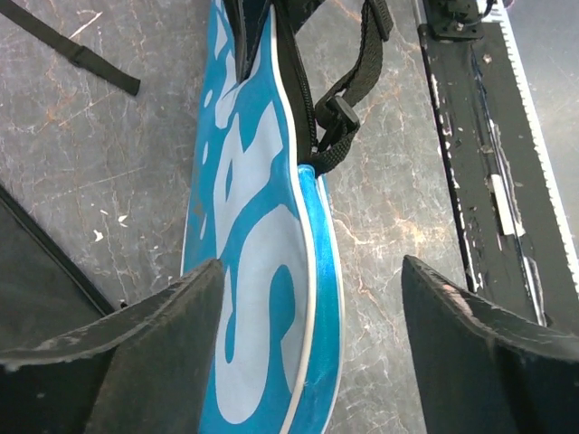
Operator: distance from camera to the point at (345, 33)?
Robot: 18.3in
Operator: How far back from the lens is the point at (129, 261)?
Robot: 14.2in
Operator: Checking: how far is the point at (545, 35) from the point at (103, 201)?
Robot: 22.7in
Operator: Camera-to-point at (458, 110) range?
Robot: 17.5in
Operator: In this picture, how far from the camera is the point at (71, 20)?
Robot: 17.1in
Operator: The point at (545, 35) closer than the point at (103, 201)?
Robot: No
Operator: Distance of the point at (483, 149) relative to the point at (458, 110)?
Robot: 2.2in
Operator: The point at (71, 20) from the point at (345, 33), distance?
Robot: 11.9in
